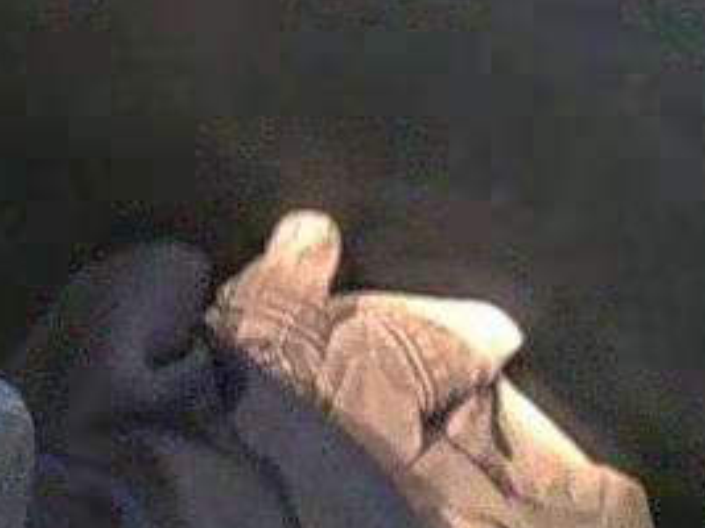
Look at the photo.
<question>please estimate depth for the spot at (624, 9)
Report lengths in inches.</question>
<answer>9 in</answer>
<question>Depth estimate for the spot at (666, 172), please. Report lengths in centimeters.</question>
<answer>26 cm</answer>
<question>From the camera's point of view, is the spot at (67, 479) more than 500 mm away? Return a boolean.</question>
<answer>false</answer>
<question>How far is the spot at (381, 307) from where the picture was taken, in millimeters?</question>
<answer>354 mm</answer>
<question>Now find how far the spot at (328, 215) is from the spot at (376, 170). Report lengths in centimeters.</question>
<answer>3 cm</answer>
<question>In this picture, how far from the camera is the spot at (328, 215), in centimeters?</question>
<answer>35 cm</answer>
